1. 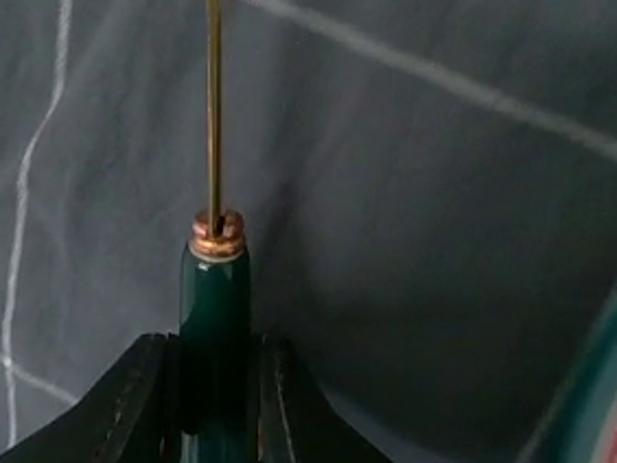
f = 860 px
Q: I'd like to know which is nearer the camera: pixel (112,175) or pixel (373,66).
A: pixel (373,66)
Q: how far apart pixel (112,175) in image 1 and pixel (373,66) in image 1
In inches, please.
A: 2 inches
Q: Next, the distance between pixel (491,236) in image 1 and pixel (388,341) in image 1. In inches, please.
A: 1 inch
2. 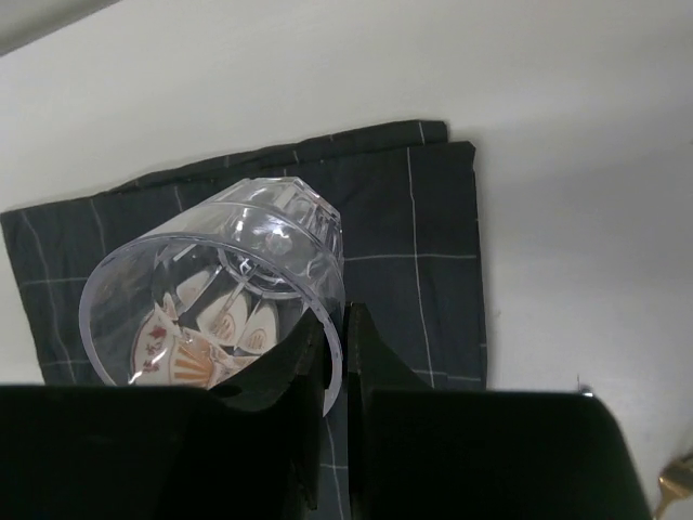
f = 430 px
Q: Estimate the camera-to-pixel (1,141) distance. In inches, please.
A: 17 inches
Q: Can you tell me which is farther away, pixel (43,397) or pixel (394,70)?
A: pixel (394,70)
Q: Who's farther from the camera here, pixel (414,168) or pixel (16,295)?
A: pixel (16,295)
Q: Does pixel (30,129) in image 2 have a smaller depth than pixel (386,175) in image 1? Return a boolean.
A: false
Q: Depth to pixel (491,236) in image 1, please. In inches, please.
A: 5 inches
